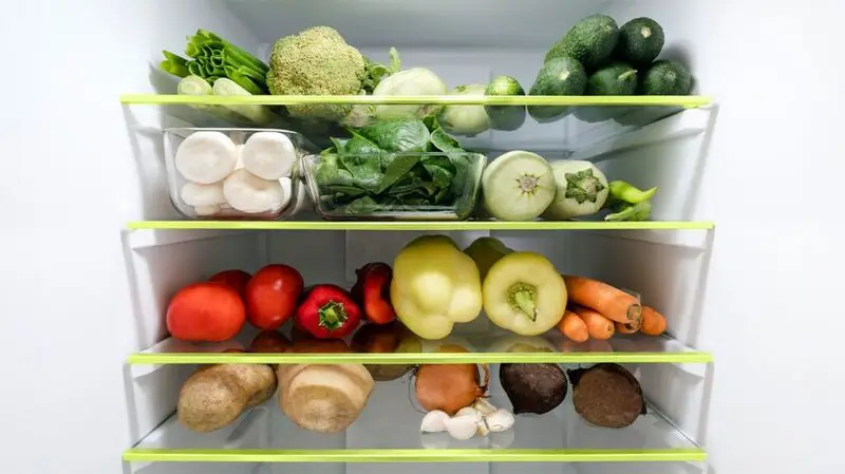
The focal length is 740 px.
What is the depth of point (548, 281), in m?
0.70
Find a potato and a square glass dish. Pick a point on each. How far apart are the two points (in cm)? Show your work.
Potato: pixel (223, 394), depth: about 65.8 cm
Square glass dish: pixel (393, 185), depth: about 66.1 cm
Difference across the image: about 23.9 cm
Depth difference = 66.1 - 65.8 = 0.3 cm
Straight-line distance = sqrt(difference across the image^2 + depth difference^2) = sqrt(23.9^2 + 0.3^2) = 23.9 cm
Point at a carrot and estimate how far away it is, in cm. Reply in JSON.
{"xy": [602, 299], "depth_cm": 69.8}
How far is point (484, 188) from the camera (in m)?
0.68
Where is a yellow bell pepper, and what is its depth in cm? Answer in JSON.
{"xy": [434, 286], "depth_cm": 68.4}
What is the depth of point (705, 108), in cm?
65.9
